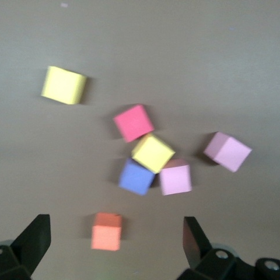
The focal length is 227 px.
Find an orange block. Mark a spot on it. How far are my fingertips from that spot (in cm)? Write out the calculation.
Where the fingertips would meet: pixel (117, 227), depth ≈ 16.4 cm
Orange block: pixel (107, 230), depth ≈ 53.1 cm
Forward = object depth − fingertip depth = 53.1 − 16.4 = 36.7 cm
Right of the fingertips ≈ -4.6 cm
Down from the fingertips ≈ 14.6 cm
Total distance = √(forward² + right² + down²) = √(36.7² + (-4.6)² + 14.6²) = 39.8 cm
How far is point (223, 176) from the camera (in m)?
0.568
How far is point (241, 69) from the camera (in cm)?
51.1
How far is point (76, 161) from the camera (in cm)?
55.1
